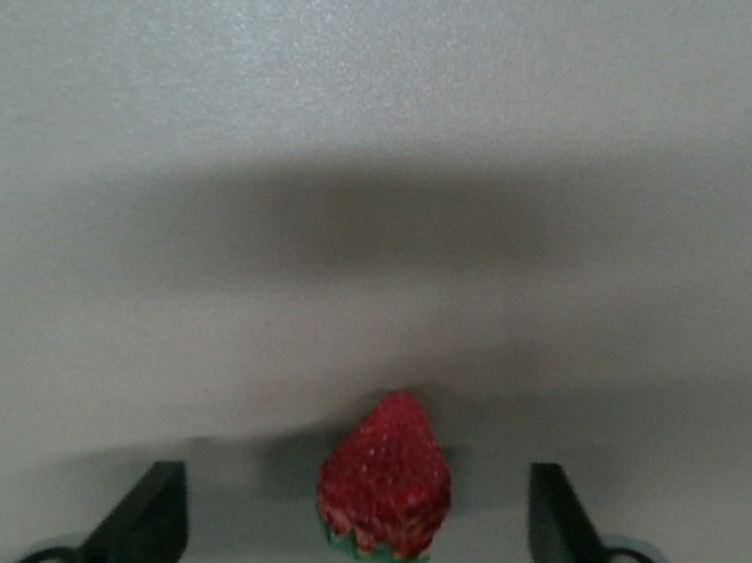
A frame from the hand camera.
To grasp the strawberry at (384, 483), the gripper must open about 3 centimetres.
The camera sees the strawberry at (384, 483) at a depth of 14 centimetres.
